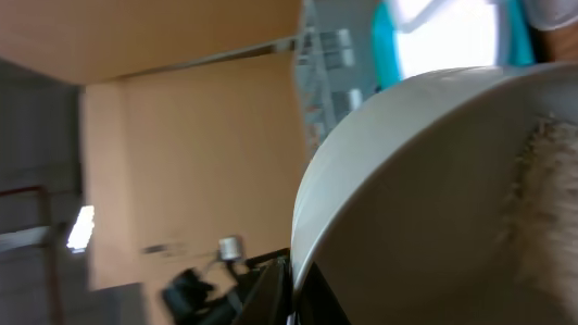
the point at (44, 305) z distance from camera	2.7 metres.
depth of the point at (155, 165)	1.2 metres.
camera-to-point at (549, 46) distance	0.2 metres.
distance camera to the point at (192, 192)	1.2 metres.
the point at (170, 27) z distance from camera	0.8 metres.
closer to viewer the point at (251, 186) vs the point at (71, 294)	The point at (251, 186).
